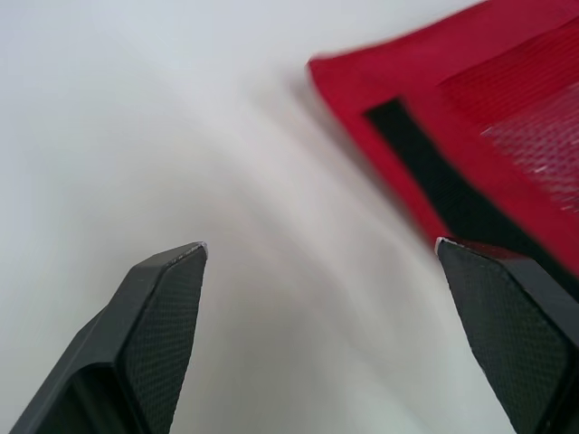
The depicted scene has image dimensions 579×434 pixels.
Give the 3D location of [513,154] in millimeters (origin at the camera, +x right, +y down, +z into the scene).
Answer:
(87, -25, 137)

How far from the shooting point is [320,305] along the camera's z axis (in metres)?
0.119

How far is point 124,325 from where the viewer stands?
0.197 ft

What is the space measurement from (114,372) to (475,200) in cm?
12.1

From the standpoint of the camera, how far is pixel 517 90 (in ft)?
0.516

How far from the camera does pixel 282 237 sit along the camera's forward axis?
5.04 inches

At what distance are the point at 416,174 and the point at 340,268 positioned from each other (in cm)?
4.5

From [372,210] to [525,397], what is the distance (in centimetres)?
8.0

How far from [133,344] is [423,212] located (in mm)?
105

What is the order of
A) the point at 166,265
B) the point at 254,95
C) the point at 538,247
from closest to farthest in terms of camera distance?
the point at 166,265, the point at 538,247, the point at 254,95

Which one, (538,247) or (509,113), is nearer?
(538,247)

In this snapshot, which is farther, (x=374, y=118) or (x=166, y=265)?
(x=374, y=118)

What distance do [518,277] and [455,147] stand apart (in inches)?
3.10

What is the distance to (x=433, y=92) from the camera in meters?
0.143

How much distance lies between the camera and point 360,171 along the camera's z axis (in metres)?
0.140

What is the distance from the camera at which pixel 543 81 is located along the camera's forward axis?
15.9cm

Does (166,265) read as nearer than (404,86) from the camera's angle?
Yes

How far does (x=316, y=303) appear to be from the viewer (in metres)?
0.119

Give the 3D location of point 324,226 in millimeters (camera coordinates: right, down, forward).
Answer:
(12, 3, 131)

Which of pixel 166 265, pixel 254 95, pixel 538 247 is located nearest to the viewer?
pixel 166 265

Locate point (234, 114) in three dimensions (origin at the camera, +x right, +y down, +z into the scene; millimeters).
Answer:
(-23, -42, 143)

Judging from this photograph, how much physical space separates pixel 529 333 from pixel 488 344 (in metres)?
0.014

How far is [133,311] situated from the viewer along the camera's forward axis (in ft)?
0.204
